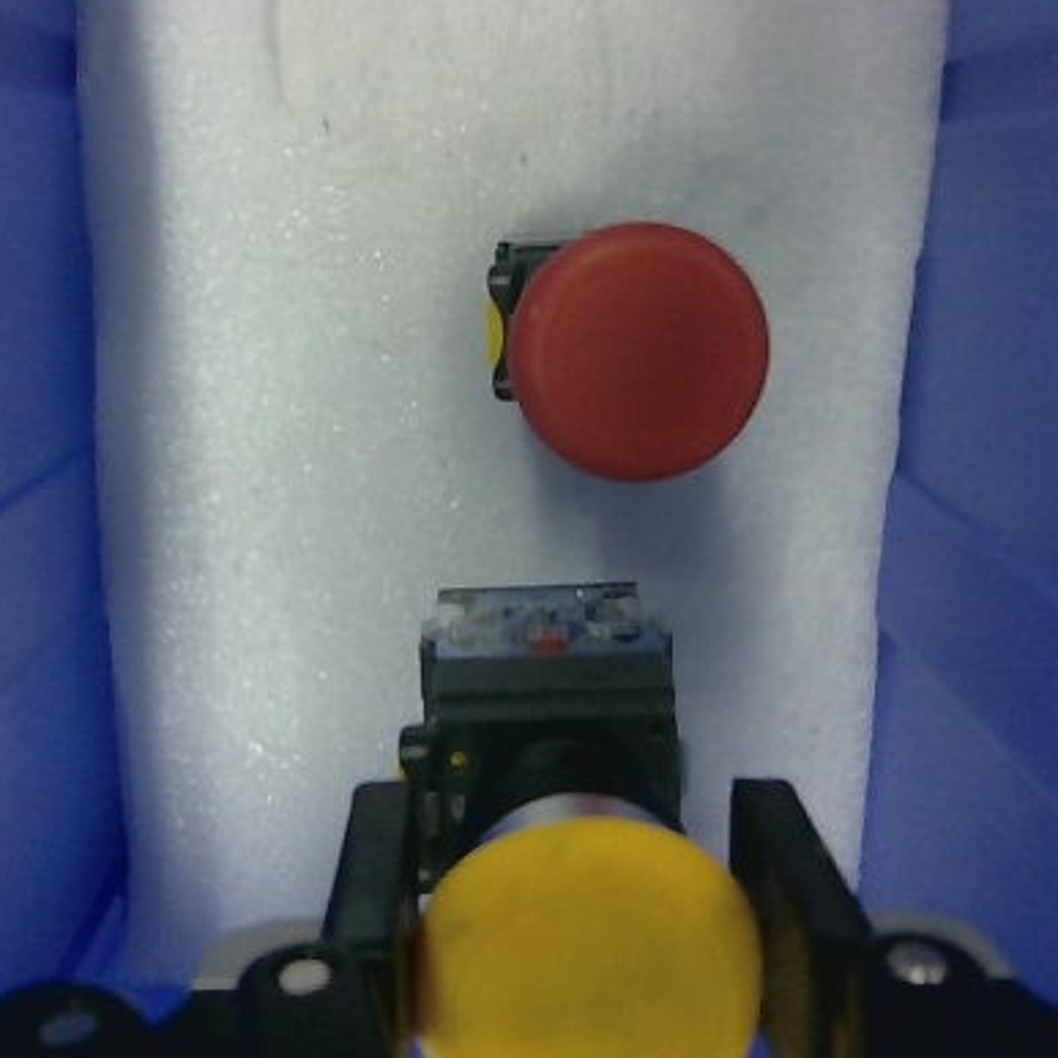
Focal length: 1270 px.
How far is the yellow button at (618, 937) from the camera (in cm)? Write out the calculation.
Actual span ~ 3.5 cm
Edges: (422, 937), (755, 937)
Span in the image = 755 - 422 = 333 px
Depth = focal length * actual span / span in the image = 1270 * 3.5 / 333 = 13.3 cm
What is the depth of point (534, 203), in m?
0.254
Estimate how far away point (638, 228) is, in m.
0.181
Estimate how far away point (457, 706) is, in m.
0.166
